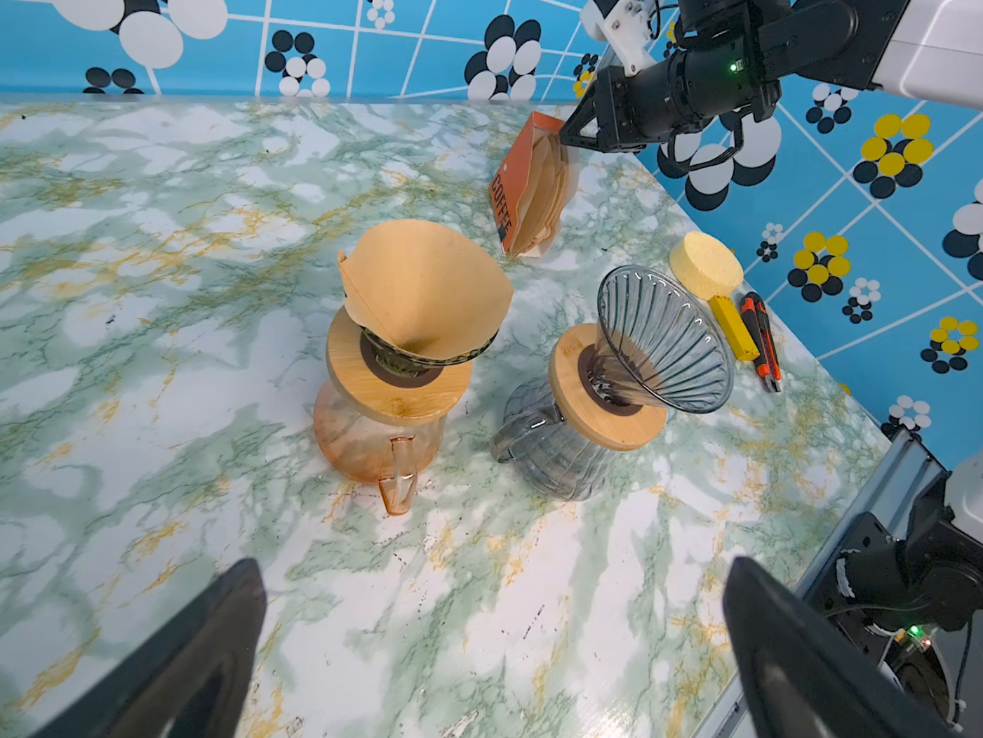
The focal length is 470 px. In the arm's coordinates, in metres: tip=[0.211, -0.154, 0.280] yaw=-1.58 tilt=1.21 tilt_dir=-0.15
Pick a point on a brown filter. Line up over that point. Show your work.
Brown filter: pixel (427, 286)
Where the gripper would land: (325, 698)
Offset right in the image: about 0.008 m
Offset up in the image: about 0.197 m
Image right, in the arm's axes = (cos(yaw), sin(yaw)) = (cos(-1.58), sin(-1.58)) = (-0.009, -1.000)
Image up, in the arm's axes = (-sin(yaw), cos(yaw)) = (1.000, -0.009)
Move = offset right * image right + offset up * image up = 0.008 * (-0.009, -1.000) + 0.197 * (1.000, -0.009) = (0.197, -0.010) m
Target = tip + move = (0.211, -0.154) + (0.197, -0.010) = (0.408, -0.164) m
Length of the move = sqrt(0.197^2 + (-0.010)^2) = 0.197 m
Already lined up (within 0.02 m)? 0.197 >= 0.02, so no
